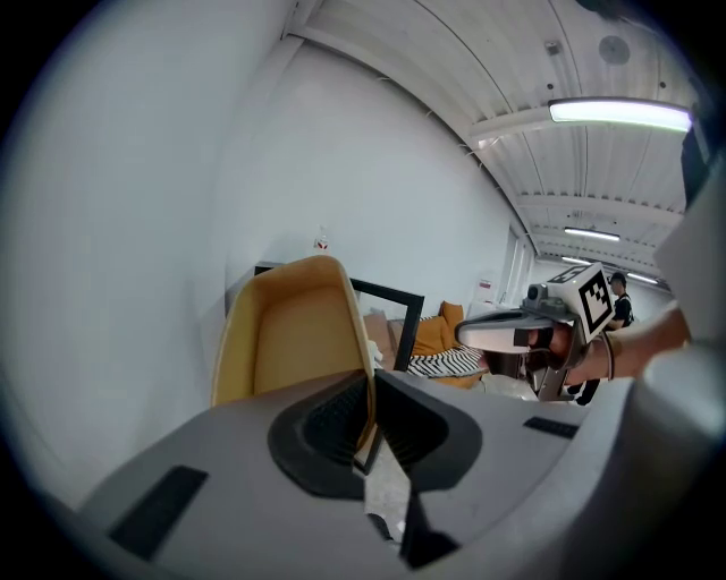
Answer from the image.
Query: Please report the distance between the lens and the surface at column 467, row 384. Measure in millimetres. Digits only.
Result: 1177
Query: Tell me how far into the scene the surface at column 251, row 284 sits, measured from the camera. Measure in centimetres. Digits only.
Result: 16.3
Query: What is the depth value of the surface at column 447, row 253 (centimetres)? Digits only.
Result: 176.5
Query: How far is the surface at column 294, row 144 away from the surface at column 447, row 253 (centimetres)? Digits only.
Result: 171.3
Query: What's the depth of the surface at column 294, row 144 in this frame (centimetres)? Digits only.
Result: 82.0
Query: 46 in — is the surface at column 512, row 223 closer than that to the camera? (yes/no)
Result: No.
